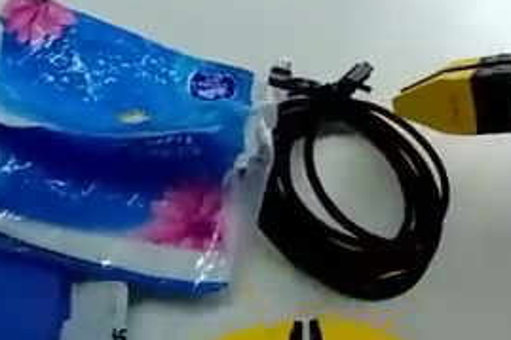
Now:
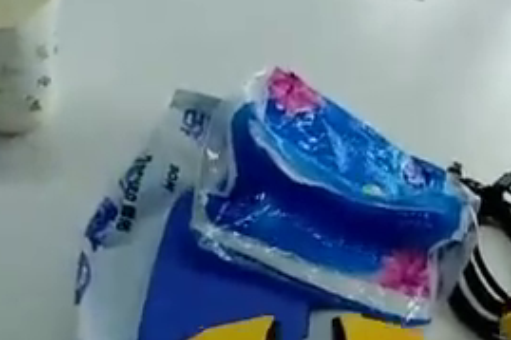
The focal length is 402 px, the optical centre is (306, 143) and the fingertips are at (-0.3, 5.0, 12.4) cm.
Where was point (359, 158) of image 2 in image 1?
[123, 78]
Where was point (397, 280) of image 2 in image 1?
[180, 231]
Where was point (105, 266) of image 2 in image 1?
out of view
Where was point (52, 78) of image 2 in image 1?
out of view
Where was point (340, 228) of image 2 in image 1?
[90, 173]
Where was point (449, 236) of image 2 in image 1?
[234, 162]
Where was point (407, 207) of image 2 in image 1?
[159, 133]
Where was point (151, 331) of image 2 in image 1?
out of view
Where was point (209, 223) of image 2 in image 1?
out of view
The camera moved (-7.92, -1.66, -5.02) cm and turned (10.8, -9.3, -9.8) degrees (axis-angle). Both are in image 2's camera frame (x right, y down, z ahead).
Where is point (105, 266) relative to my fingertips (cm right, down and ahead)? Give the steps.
In image 1: out of view, so can't triangulate
Depth ≈ 15.6 cm
Right of the camera ≈ -8.9 cm
Down from the camera ≈ 5.5 cm
From the fingertips = (right, down, depth) - fingertips = (-8.9, 5.5, 15.6) - (-0.3, 5.0, 12.4) = (-8.6, 0.5, 3.2) cm
Between the fingers? no
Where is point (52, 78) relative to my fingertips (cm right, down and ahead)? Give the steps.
In image 1: out of view, so can't triangulate
Depth ≈ 18.5 cm
Right of the camera ≈ -13.9 cm
Down from the camera ≈ -3.5 cm
From the fingertips = (right, down, depth) - fingertips = (-13.9, -3.5, 18.5) - (-0.3, 5.0, 12.4) = (-13.6, -8.5, 6.1) cm
Between the fingers? no
